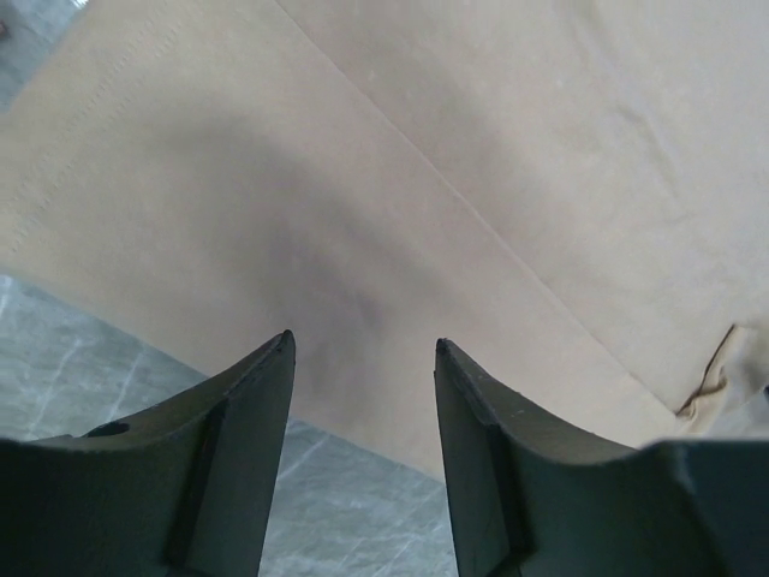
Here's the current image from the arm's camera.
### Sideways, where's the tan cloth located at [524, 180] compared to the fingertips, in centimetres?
7.3 centimetres to the right

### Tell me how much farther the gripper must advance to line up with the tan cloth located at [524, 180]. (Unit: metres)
0.105 metres

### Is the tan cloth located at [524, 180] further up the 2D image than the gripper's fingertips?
yes

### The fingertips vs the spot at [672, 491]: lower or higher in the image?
higher

